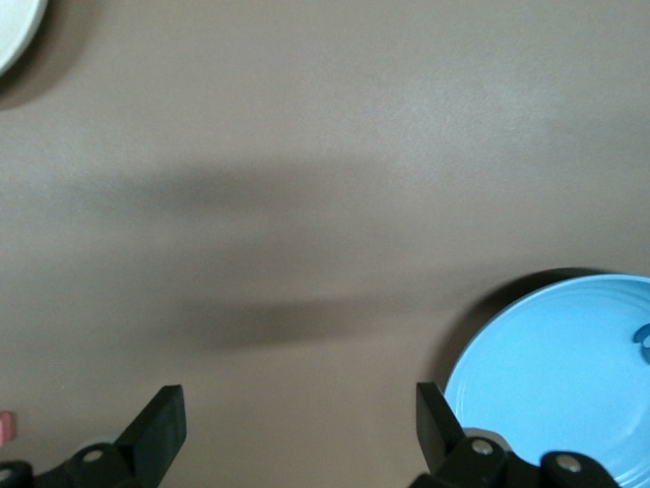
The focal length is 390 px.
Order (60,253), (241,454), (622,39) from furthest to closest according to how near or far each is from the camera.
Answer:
1. (241,454)
2. (60,253)
3. (622,39)

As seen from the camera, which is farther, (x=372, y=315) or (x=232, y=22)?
(x=372, y=315)

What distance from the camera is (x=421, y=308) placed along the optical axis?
0.874 ft

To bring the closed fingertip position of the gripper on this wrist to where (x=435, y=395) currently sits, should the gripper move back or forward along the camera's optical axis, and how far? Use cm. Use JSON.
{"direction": "back", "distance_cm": 2.9}

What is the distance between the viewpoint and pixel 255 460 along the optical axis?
293 millimetres

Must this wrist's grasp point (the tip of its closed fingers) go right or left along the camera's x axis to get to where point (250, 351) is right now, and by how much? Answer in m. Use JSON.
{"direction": "left", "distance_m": 0.043}

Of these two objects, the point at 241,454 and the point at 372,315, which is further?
the point at 241,454

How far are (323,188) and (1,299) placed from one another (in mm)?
235

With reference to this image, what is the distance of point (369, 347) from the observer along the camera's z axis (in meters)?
0.273

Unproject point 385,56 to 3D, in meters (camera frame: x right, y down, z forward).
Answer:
(0.035, -0.113, 0.233)

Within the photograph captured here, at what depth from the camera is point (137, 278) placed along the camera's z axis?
0.264 metres

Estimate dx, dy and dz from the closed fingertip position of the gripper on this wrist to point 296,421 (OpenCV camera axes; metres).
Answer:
(-0.012, 0.068, 0.122)

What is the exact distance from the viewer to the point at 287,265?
0.261 m

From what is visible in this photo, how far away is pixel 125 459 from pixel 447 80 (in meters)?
0.241

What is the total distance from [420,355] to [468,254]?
0.077 meters

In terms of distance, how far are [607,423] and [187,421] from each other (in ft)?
0.999

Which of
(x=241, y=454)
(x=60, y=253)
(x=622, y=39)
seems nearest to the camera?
(x=622, y=39)

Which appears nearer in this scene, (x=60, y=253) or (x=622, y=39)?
(x=622, y=39)

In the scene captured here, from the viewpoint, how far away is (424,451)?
137mm

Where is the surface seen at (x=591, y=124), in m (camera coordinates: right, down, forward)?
(0.163, -0.075, 0.240)

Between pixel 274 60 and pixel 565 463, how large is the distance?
0.233m

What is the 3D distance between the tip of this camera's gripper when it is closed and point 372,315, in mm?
113

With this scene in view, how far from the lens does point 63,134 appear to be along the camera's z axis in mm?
245

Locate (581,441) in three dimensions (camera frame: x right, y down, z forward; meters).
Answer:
(0.184, 0.142, 0.282)

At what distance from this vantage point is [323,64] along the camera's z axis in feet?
0.770

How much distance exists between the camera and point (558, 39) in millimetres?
230

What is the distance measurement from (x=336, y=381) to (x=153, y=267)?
148mm
